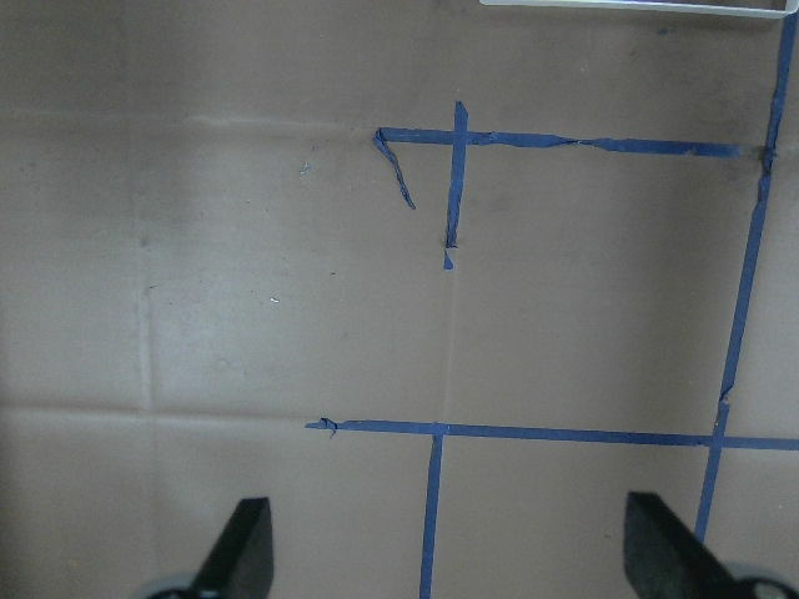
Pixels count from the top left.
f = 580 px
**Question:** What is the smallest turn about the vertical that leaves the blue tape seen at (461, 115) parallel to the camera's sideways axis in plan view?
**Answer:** 86°

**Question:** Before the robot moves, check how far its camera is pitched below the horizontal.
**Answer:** 77°

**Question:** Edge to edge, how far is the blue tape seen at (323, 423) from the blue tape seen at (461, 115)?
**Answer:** 149 mm

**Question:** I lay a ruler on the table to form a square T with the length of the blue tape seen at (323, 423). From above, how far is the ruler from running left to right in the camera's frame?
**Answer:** 89°

